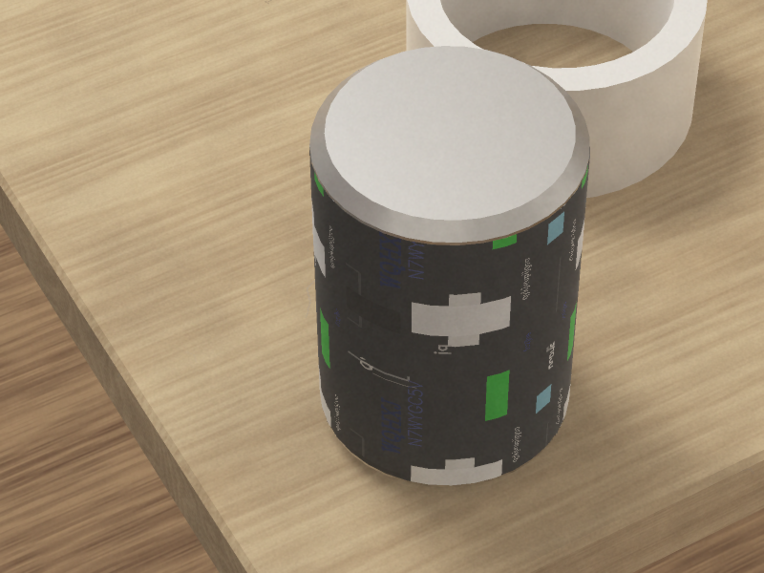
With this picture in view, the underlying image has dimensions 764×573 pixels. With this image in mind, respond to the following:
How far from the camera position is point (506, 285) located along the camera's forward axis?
0.587 m

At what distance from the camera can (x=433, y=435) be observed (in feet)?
2.064

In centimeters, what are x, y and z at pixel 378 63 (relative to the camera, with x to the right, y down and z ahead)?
(-0.1, -6.0, 61.0)

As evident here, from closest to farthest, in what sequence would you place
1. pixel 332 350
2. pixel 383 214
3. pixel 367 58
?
pixel 383 214
pixel 332 350
pixel 367 58

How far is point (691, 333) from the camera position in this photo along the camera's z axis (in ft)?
2.265

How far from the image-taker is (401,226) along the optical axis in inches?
22.54

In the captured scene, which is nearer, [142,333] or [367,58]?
[142,333]

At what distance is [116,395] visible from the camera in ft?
2.300

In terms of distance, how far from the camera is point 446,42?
2.325ft

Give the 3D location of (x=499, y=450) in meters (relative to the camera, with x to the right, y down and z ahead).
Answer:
(0.033, 0.046, 0.639)

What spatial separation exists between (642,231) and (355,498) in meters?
0.139

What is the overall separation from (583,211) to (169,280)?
161 millimetres

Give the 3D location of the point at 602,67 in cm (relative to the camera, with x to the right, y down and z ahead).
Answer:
(6.8, -6.8, 70.0)

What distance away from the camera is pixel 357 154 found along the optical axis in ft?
1.925

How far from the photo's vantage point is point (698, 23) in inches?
28.11

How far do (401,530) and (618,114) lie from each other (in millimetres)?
155

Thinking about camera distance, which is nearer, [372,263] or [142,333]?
[372,263]

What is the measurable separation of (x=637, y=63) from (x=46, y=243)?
0.639ft

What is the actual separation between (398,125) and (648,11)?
190 millimetres

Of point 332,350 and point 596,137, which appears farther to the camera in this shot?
point 596,137

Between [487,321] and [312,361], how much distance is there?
0.102 metres

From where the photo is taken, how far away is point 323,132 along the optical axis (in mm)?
593

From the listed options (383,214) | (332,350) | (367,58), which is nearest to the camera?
(383,214)
